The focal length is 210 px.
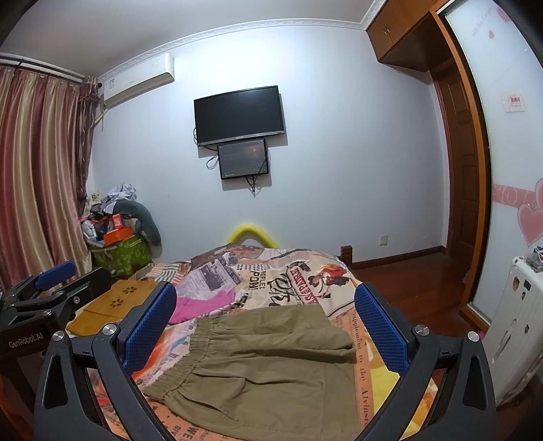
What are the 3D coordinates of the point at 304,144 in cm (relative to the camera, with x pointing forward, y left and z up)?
(168.4, -28.0, 62.9)

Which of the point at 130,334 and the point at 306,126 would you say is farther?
the point at 306,126

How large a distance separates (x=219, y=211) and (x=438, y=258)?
7.505 feet

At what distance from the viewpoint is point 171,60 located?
1449 millimetres

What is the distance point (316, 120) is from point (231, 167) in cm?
81.9

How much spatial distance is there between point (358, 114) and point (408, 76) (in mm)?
880

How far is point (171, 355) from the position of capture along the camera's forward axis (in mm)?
402

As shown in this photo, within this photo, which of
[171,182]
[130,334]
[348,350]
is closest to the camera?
[130,334]

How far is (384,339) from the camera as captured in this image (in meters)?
0.082

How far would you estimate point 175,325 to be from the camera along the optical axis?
55.7 cm

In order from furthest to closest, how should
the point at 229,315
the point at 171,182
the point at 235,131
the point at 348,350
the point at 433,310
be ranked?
the point at 171,182 → the point at 235,131 → the point at 433,310 → the point at 229,315 → the point at 348,350

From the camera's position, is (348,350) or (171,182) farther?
(171,182)

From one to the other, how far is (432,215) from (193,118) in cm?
253.6

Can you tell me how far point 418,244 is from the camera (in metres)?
1.861

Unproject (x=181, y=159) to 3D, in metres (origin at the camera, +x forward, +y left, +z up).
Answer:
(1.716, 0.794, 0.540)

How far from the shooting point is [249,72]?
5.080 ft

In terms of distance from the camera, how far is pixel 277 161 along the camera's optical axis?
1715 mm

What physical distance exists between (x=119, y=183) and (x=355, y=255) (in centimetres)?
244.3

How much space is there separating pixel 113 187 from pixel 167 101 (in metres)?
1.030

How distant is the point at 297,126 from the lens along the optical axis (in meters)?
1.653

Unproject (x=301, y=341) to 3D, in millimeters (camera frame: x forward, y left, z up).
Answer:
(416, -68, -266)

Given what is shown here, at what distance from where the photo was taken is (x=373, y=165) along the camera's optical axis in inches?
67.19

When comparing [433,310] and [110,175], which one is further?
[110,175]
